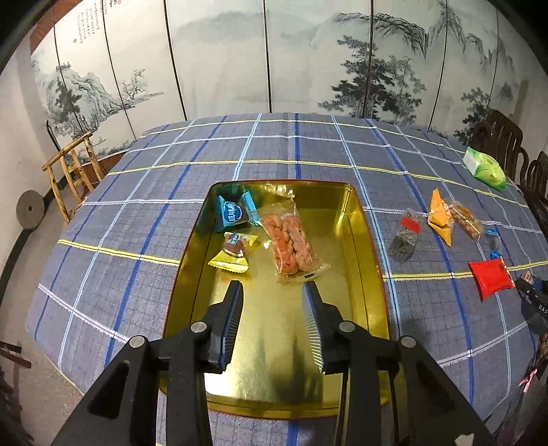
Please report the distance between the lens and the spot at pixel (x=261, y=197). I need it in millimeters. 262 millimeters
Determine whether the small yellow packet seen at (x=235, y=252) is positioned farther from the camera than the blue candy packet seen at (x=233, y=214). No
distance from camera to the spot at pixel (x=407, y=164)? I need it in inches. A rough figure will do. 14 inches
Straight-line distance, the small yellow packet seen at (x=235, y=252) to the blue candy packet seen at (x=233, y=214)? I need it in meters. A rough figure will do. 0.05 meters
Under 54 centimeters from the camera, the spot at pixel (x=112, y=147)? No
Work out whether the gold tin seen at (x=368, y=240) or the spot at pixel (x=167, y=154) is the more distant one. The spot at pixel (x=167, y=154)
